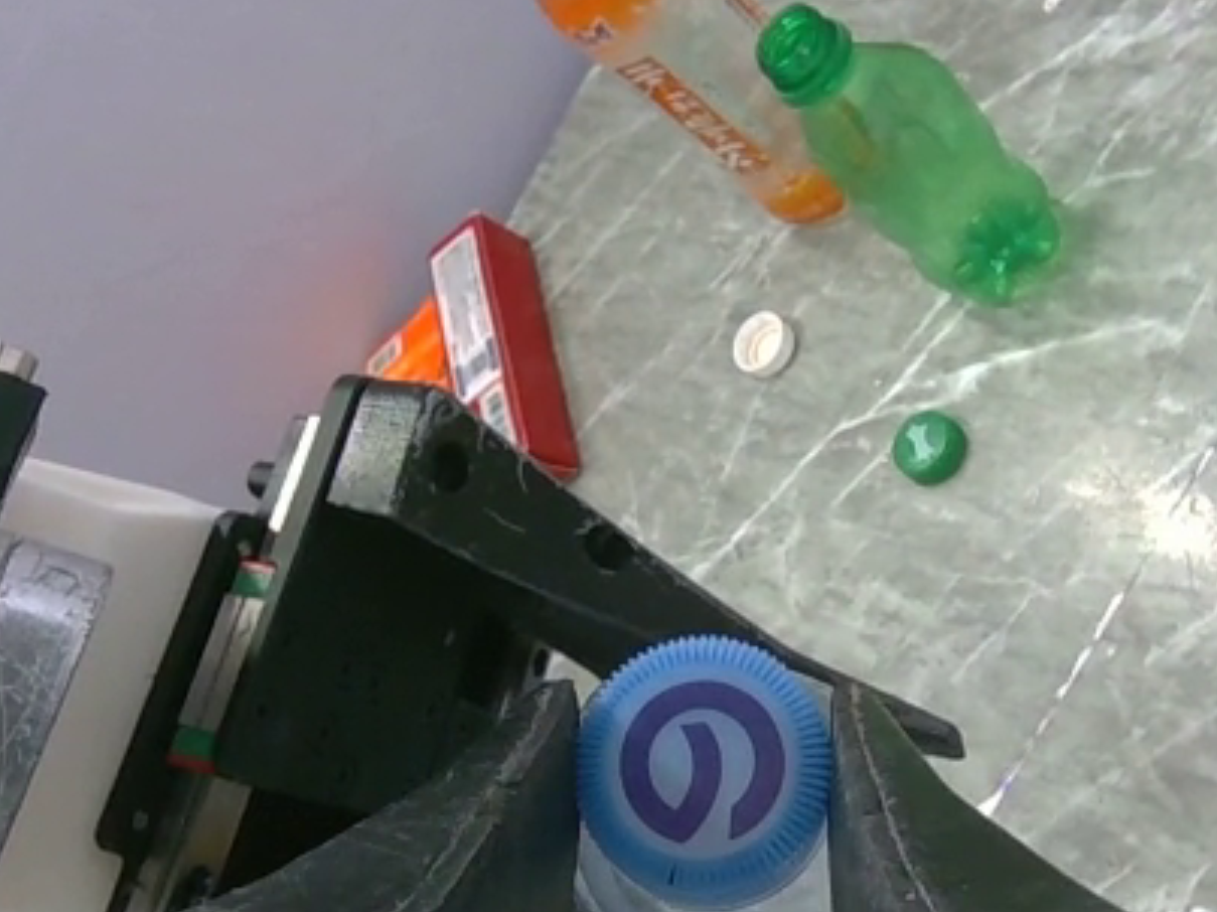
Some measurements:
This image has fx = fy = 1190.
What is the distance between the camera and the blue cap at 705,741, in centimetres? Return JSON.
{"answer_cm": 13.7}

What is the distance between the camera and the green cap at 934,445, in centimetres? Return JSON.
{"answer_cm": 49.4}

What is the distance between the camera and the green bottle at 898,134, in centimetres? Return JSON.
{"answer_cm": 41.7}

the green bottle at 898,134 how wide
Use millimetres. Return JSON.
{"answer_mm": 58}

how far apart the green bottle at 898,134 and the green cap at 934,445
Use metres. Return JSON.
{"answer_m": 0.130}

